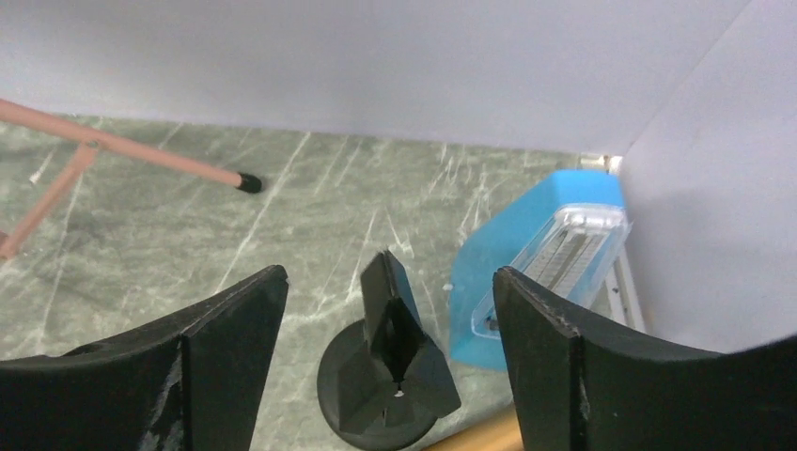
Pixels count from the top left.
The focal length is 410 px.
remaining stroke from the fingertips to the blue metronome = 59 mm
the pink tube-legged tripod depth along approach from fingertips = 145 mm
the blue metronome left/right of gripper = Right
